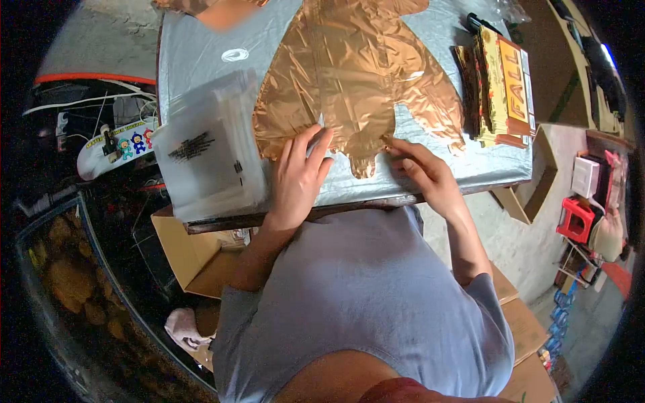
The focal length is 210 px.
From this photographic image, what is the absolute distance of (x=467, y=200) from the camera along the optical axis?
1042mm

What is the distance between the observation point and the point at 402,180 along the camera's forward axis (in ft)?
1.18

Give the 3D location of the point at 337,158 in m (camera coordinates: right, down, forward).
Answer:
(0.017, -0.072, 0.354)

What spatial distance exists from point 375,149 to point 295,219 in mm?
179

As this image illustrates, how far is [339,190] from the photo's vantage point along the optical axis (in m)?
0.37

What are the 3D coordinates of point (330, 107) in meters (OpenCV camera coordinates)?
(0.004, -0.157, 0.329)

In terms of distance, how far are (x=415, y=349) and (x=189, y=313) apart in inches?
34.95

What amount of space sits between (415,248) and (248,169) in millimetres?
294

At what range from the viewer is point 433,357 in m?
0.14

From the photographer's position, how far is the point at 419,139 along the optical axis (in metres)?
0.34

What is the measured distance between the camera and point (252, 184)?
351 millimetres

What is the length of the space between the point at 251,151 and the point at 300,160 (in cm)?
11.2

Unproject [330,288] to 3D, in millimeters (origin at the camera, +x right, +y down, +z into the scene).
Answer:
(3, 101, 219)

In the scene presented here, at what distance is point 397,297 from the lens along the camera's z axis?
194mm

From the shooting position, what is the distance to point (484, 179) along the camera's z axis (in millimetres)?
339

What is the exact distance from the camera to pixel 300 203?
298 mm
